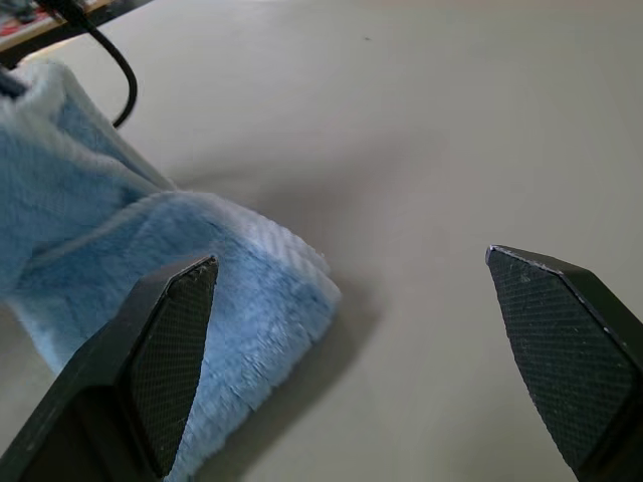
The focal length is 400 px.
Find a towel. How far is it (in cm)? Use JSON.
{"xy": [65, 288], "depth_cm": 16.7}
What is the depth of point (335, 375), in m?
0.15
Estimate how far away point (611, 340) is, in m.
0.06
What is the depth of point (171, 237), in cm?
17.4
